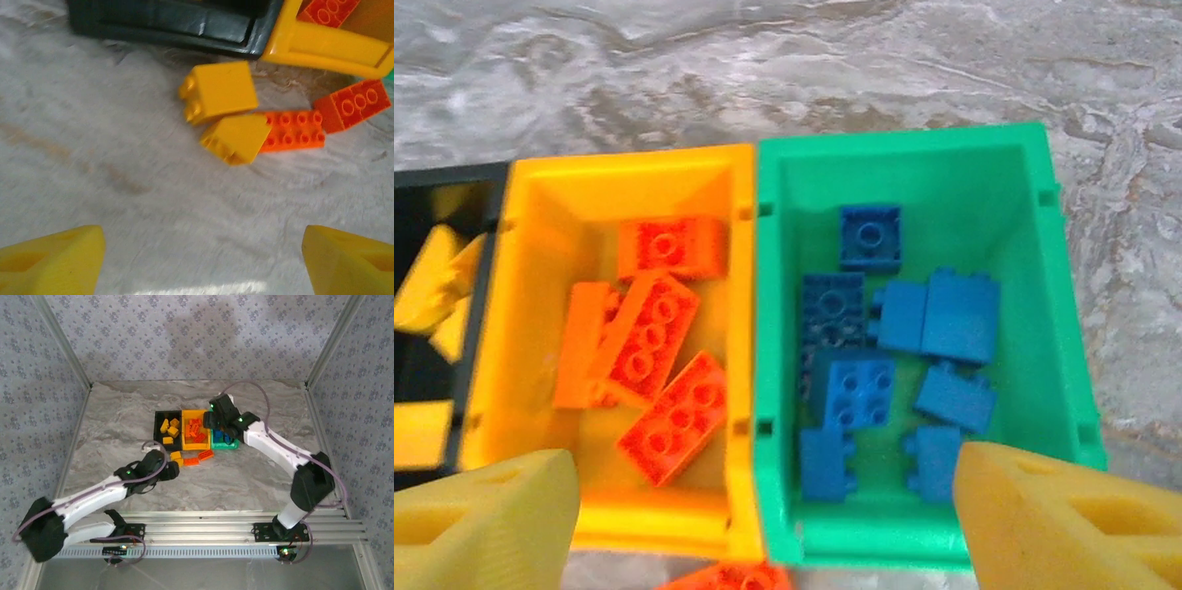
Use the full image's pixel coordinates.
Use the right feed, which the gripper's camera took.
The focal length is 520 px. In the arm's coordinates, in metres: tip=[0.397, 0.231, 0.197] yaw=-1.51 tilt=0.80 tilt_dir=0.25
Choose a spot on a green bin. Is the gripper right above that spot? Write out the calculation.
Green bin: at (1056, 303)
Where the gripper would land: (828, 461)
Error right in the picture ≈ 0.090 m
Error up in the picture ≈ 0.055 m
Picture right, in the arm's axes = (cos(yaw), sin(yaw)) = (cos(-1.51), sin(-1.51)) = (0.061, -0.998)
Picture up, in the arm's axes = (-sin(yaw), cos(yaw)) = (0.998, 0.061)
Move = error right × picture right + error up × picture up = 0.090 × (0.061, -0.998) + 0.055 × (0.998, 0.061) = (0.060, -0.086) m
Goal = tip + move = (0.397, 0.231) + (0.060, -0.086) = (0.457, 0.145) m
Distance to move = √(0.060² + (-0.086)²) = 0.105 m
Lined up (within 0.02 m)? 0.105 ≥ 0.02, so no
